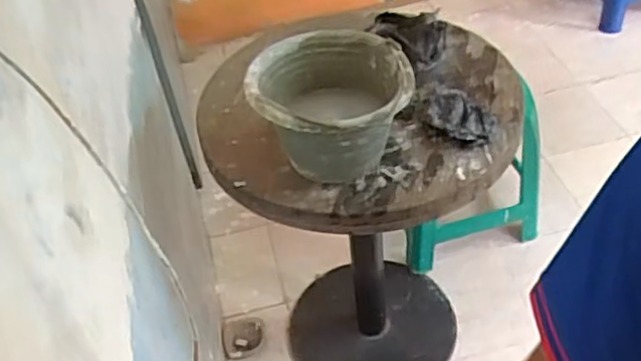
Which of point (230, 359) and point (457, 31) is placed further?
point (230, 359)

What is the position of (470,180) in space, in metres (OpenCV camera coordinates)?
(0.243, 0.001, 1.074)

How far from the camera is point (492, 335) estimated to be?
170.9 cm

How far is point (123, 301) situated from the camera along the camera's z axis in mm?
848

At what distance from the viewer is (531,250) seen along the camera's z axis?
191.1 cm

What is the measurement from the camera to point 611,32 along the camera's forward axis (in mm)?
2671

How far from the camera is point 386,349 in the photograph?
67.34 inches

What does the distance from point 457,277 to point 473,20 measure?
4.504 feet

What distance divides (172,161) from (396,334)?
0.76m

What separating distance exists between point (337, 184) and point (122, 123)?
0.37 m

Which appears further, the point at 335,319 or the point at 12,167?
the point at 335,319

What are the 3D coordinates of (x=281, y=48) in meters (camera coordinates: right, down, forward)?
(-0.061, -0.215, 1.110)

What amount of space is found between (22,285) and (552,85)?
2246 millimetres

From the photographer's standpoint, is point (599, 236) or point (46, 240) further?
point (46, 240)

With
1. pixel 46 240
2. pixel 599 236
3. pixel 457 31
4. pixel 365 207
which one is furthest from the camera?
pixel 457 31

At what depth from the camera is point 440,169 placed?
3.565ft

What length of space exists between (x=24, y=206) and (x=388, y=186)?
61.6 centimetres

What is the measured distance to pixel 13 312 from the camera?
1.654ft

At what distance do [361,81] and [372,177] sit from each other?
15.7 cm

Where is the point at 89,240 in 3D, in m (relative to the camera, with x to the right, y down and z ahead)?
(-0.257, 0.068, 0.765)

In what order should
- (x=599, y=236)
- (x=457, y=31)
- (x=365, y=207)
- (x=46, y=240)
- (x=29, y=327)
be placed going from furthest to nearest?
(x=457, y=31) > (x=365, y=207) > (x=46, y=240) > (x=29, y=327) > (x=599, y=236)

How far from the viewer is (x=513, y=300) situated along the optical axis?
1.72 meters

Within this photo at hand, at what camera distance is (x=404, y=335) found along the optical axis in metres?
1.74
